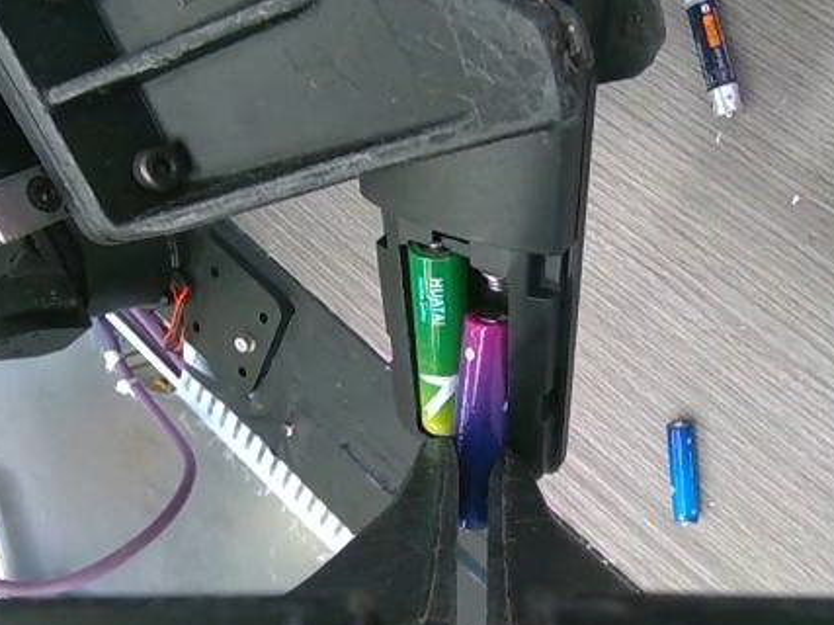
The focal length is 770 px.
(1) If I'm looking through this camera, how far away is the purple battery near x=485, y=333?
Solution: 133 mm.
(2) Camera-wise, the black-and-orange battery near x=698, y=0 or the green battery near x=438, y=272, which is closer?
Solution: The green battery.
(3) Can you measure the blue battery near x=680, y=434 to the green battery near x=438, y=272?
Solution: 196 mm.
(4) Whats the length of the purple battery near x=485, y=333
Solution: 38 mm.
